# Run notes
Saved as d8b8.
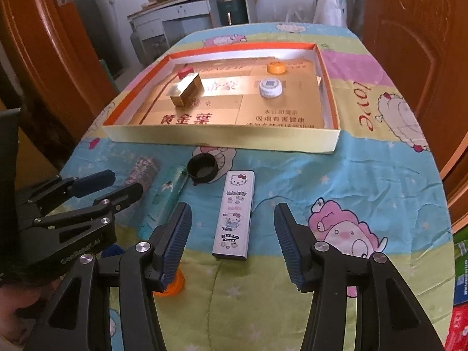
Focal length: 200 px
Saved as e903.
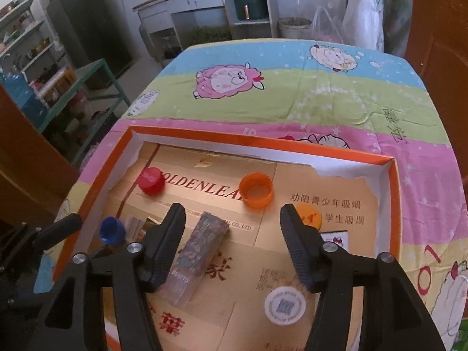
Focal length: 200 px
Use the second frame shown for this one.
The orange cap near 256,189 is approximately 0.029 m in width.
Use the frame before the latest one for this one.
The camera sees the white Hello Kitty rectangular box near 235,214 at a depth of 0.154 m.
